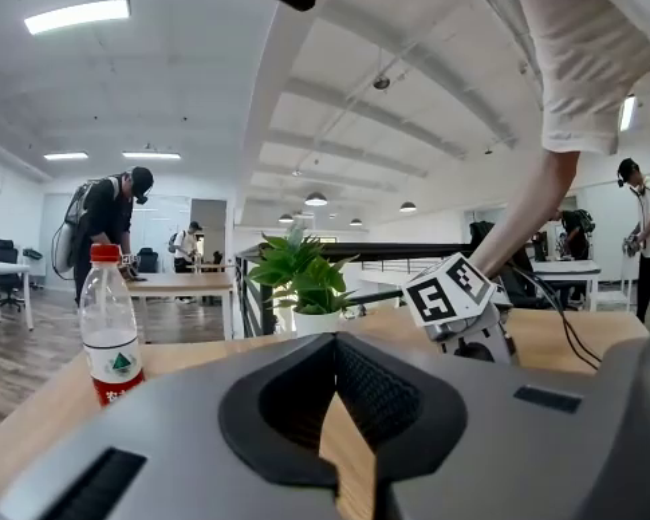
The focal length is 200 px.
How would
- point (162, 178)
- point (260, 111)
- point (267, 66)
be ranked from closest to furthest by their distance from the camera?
1. point (267, 66)
2. point (260, 111)
3. point (162, 178)

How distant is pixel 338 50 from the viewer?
197.1cm

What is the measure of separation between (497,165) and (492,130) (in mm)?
1669

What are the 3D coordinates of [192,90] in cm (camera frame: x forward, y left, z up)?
(244.3, 234.9, 283.8)

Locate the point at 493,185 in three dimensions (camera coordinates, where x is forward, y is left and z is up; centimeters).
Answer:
(439.4, -473.3, 198.2)

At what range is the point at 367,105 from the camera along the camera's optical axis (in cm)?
318.4

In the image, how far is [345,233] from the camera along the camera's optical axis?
8172 millimetres

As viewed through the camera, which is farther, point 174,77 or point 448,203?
point 448,203

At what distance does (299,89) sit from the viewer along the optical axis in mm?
2697

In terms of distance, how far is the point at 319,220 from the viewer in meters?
7.78

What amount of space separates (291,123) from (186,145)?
276.1 centimetres

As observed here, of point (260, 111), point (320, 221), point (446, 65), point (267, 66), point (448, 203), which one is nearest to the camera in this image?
point (267, 66)

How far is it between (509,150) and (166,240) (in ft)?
30.22

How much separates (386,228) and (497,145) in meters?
4.76

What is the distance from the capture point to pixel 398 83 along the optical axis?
254.4cm

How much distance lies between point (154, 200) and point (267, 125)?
4.48 meters

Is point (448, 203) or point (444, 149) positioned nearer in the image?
point (444, 149)

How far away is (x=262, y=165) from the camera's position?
17.235 ft

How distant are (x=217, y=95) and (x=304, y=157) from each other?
2691 mm

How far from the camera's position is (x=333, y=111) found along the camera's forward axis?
3383mm

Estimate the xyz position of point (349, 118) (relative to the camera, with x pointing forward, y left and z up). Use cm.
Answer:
(359.8, -48.4, 293.3)

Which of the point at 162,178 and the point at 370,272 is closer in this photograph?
the point at 162,178

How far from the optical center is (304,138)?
4.34 meters
